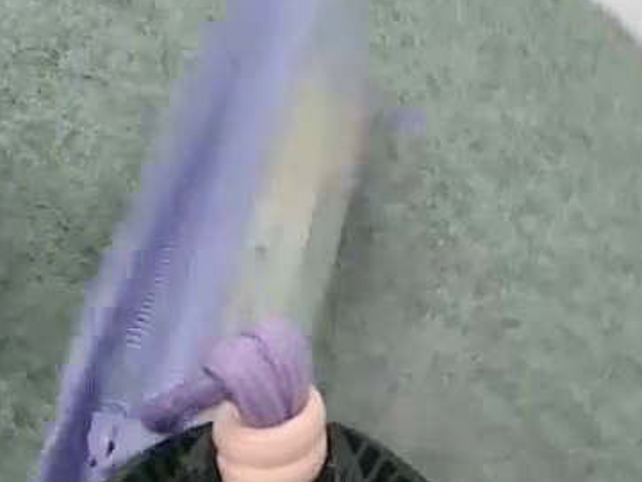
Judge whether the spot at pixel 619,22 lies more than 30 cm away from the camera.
Yes
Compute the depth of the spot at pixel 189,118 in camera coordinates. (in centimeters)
Approximately 33.5 cm.
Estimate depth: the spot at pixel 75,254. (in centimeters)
Its depth is about 28.9 cm.
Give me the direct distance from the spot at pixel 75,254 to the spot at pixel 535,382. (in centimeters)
About 19.3 cm apart.
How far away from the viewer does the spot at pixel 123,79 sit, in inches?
It's about 13.0 in away.
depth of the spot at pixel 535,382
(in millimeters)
That's 336 mm.
